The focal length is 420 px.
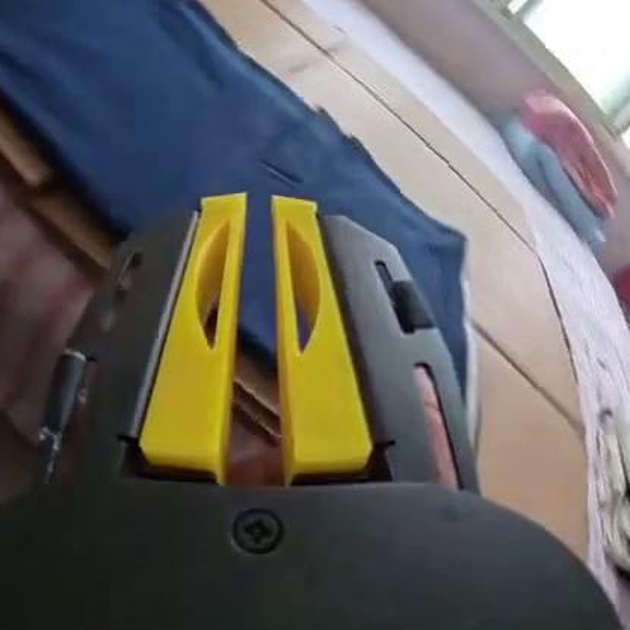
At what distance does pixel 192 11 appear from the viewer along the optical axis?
575mm

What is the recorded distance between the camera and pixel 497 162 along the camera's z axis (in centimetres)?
193.1

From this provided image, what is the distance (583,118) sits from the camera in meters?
2.625

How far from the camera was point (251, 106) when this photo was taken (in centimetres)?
55.7

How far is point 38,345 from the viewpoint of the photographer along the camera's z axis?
1.153ft

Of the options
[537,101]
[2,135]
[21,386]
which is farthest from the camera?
[537,101]

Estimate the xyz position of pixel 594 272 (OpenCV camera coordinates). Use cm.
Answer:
(154.1, -14.6, 210.4)

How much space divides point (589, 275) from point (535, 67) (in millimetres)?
1642

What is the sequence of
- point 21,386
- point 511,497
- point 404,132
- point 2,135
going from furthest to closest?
point 404,132 > point 511,497 > point 21,386 > point 2,135

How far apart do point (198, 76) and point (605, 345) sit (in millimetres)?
1632

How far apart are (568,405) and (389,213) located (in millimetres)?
567

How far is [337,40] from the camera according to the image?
123.7 cm

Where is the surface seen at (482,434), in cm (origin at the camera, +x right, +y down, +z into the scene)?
(22.9, 16.9, 56.7)

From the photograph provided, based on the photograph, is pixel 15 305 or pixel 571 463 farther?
pixel 571 463

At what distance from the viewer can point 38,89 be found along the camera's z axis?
328 mm

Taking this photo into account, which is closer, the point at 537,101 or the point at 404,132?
the point at 404,132

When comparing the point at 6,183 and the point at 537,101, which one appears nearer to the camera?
the point at 6,183

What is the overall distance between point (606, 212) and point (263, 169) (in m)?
2.722

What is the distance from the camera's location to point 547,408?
73.9cm

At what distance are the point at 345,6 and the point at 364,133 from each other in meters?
1.587

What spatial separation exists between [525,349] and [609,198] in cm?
228.0

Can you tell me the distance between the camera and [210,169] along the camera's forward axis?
0.451m

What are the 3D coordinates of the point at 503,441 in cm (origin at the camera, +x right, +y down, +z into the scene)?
(27.2, 19.1, 59.2)
